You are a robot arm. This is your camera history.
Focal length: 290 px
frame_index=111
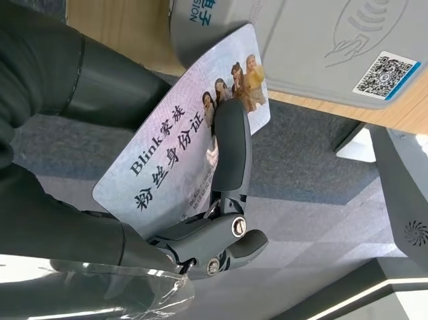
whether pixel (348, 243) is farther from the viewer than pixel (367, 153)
Yes
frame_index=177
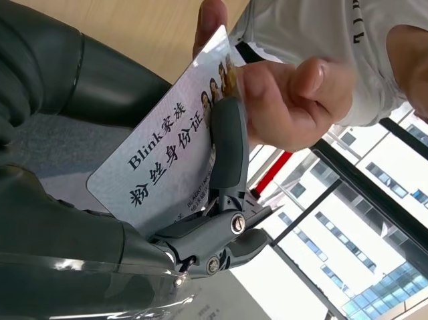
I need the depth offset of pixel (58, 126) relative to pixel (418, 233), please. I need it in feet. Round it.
-5
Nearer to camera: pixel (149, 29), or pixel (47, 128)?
pixel (149, 29)
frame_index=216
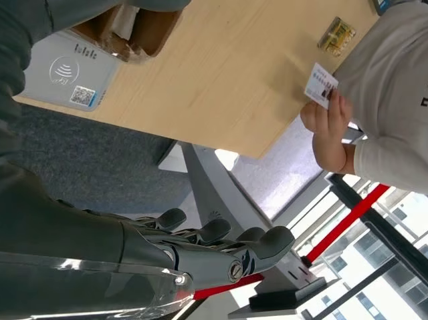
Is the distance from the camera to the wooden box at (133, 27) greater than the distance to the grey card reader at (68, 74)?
No
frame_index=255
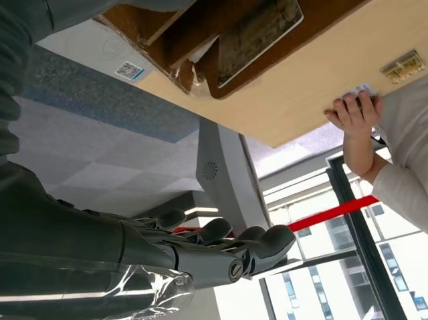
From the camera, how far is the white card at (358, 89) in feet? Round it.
2
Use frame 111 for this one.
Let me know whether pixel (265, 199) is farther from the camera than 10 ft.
No
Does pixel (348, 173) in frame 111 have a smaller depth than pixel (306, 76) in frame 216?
No
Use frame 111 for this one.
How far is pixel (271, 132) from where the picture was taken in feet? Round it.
4
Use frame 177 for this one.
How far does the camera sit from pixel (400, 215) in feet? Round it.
10
